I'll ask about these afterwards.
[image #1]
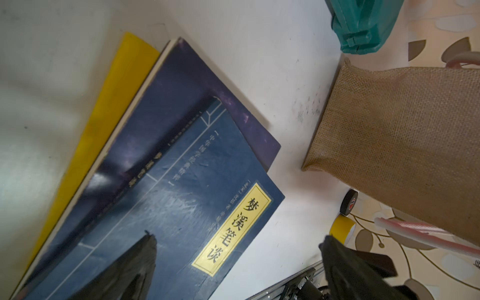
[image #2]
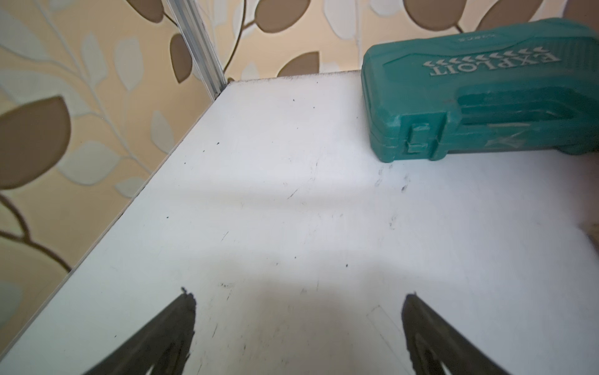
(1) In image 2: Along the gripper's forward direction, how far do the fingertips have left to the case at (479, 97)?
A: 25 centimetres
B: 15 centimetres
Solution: B: 15 centimetres
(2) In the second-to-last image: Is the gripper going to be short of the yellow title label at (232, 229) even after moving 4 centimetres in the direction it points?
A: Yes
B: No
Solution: A: Yes
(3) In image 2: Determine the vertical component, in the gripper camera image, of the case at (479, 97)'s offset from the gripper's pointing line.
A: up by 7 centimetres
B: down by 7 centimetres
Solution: A: up by 7 centimetres
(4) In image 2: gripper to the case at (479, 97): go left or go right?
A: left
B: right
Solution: B: right
